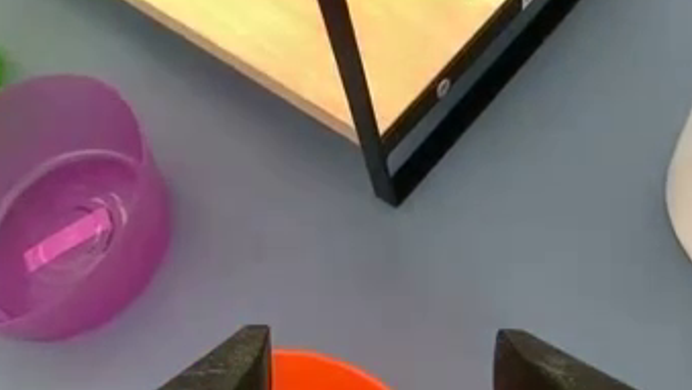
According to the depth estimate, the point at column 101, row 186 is 30.6 centimeters from the camera.
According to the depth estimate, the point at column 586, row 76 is 28.5 centimeters from the camera.
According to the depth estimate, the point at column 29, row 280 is 28.8 centimeters from the camera.
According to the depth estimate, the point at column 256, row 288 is 26.5 centimeters from the camera.
